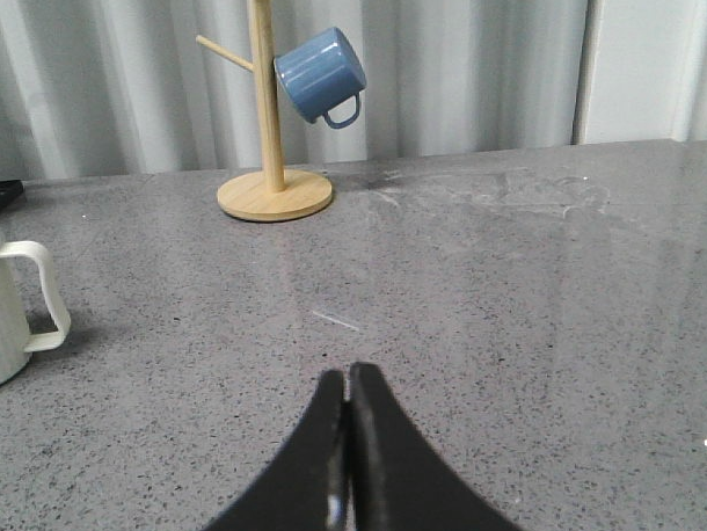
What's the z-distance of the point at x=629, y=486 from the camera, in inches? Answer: Roughly 10.9 inches.
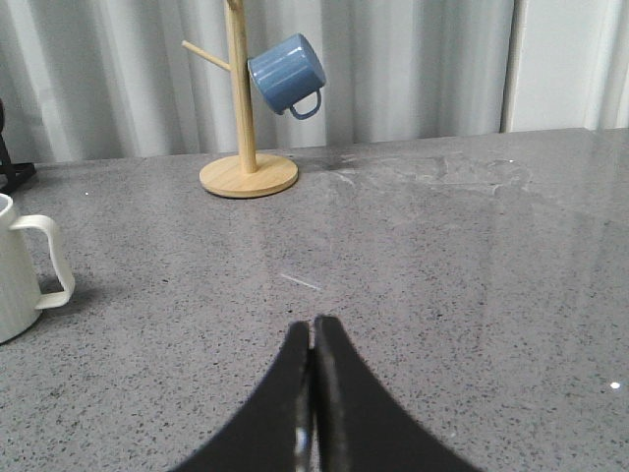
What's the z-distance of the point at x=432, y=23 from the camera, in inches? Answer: Roughly 27.7 inches.
